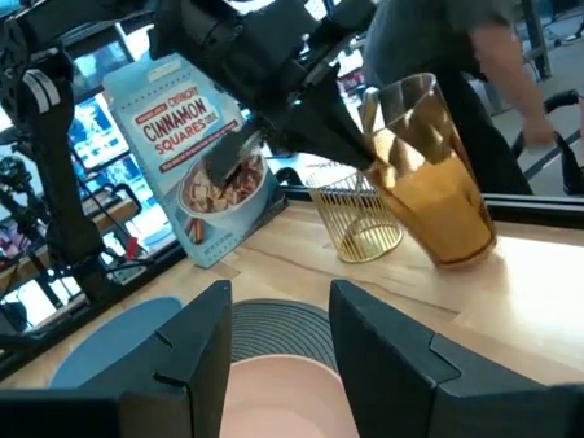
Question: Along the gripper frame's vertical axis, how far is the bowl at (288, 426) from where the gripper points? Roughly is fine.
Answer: down by 18cm

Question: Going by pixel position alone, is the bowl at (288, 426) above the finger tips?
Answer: no

